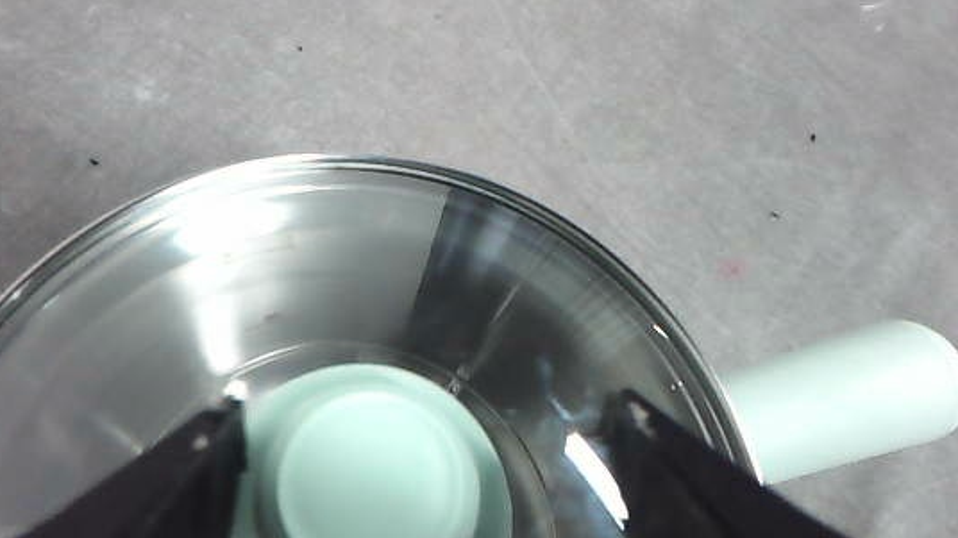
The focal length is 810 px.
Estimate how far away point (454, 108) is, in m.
0.37
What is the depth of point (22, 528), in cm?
15.7
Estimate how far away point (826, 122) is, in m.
0.40
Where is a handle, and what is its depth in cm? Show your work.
Position in the image: (849, 399)
Edge pixels: (833, 338), (868, 458)
Size in pixels = √((868 − 833)² + (458 − 338)²) = 125 px
Real size ≈ 3.1 cm
Distance = focal length × real size ÷ size in pixels = 810 × 3.1 ÷ 125 = 20.1 cm
